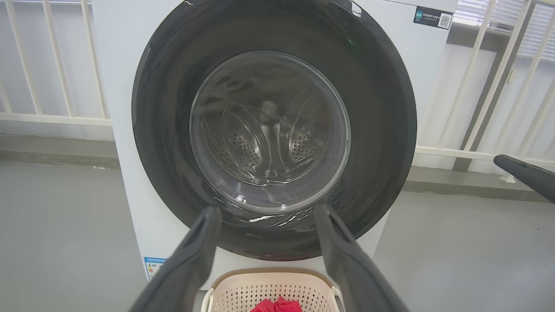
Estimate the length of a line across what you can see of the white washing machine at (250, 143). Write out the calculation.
Real size ≈ 52.9 cm
Edges: (116, 143), (414, 143)
Size in pixels = 414 - 116 = 298 px
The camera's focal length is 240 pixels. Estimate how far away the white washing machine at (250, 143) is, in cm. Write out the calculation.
Depth = focal length · real size / size in pixels = 240 · 52.9 / 298 = 42.6 cm
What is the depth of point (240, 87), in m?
0.439
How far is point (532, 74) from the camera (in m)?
1.211
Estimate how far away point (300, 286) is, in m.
0.587
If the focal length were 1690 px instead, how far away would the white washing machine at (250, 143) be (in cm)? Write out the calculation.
Depth = focal length · real size / size in pixels = 1690 · 52.9 / 298 = 300.0 cm
